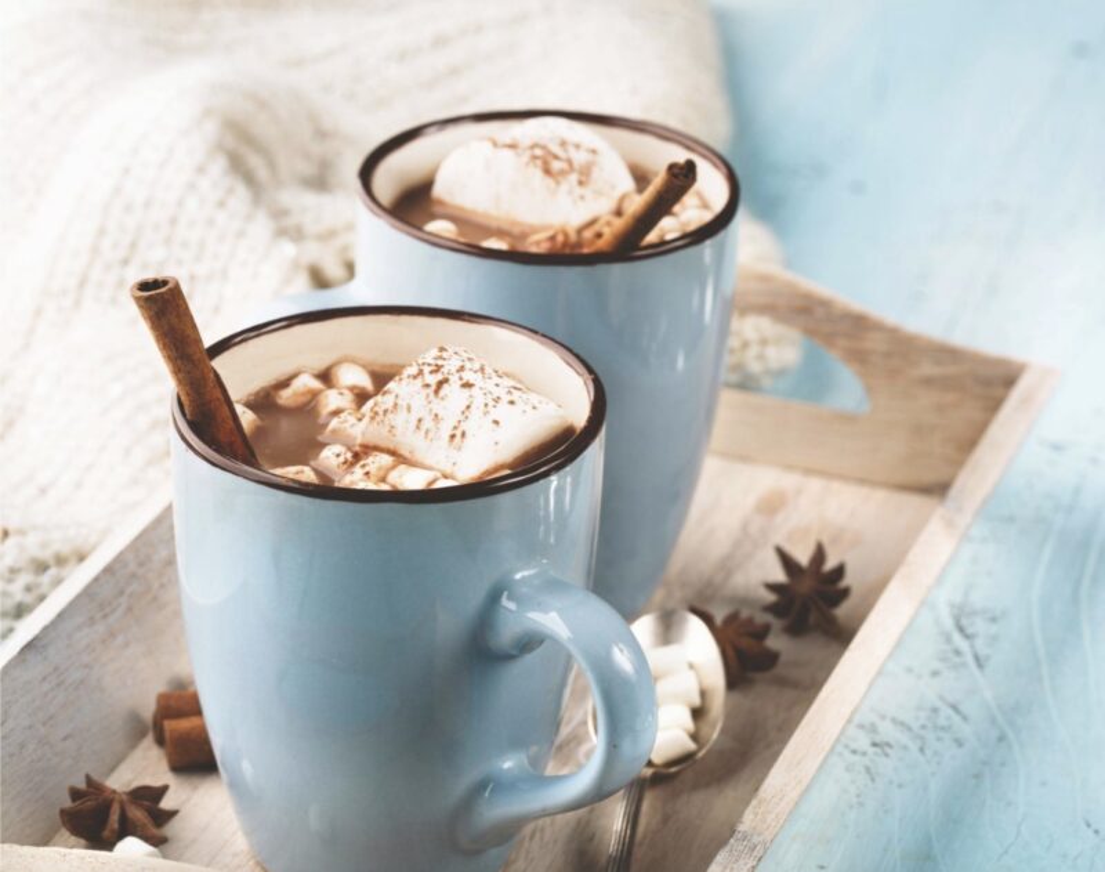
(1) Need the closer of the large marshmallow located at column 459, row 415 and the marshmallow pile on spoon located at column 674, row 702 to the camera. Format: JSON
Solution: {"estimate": "large marshmallow"}
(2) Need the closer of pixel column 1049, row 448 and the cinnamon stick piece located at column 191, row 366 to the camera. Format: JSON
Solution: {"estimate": "cinnamon stick piece located at column 191, row 366"}
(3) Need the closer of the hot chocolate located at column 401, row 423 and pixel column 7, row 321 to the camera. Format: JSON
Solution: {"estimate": "hot chocolate located at column 401, row 423"}
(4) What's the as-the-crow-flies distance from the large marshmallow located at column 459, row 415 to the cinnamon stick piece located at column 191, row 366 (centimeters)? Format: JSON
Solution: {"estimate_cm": 5.7}
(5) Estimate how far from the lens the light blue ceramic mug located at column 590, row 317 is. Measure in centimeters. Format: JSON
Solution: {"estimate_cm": 57.3}
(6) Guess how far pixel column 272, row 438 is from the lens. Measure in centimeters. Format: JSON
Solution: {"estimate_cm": 51.8}
